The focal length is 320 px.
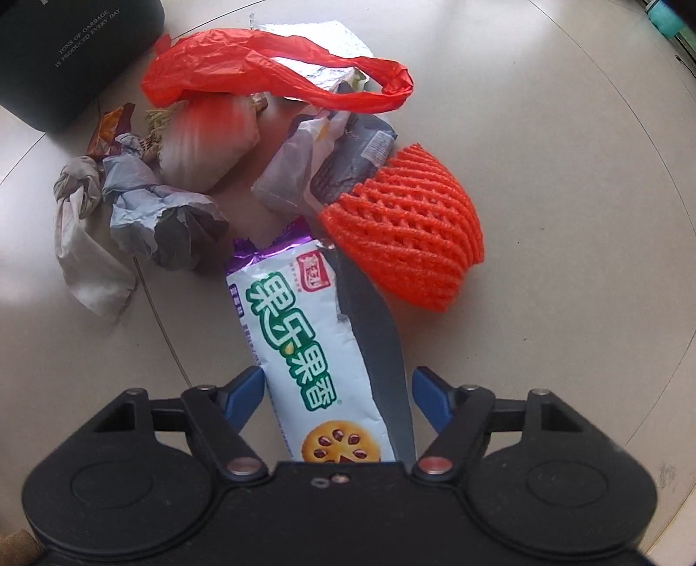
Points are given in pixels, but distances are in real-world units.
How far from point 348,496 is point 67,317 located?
27.5 cm

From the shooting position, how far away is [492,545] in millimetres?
34

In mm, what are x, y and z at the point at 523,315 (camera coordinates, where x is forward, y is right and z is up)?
(252, 159, -22)

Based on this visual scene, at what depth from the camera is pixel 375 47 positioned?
0.929ft

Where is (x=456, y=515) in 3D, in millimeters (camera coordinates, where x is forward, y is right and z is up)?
(42, 19, -37)

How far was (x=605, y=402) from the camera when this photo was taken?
0.25 meters

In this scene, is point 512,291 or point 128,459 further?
point 512,291

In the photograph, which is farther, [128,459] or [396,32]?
[396,32]

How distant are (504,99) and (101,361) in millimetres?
468

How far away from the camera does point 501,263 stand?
0.26m

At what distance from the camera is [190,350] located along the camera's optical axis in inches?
7.93

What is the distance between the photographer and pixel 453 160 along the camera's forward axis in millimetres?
267

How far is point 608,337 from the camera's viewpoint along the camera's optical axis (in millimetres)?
259

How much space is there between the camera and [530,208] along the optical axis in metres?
0.27

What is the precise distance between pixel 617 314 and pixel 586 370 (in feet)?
0.27

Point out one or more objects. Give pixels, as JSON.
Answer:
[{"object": "white biscuit wrapper", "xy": [313, 348]}, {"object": "orange foam net", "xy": [405, 244]}, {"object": "red plastic bag", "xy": [261, 74]}, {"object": "small brown candy wrapper", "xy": [111, 131]}]

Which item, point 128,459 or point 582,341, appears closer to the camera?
point 128,459

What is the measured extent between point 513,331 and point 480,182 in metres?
0.14
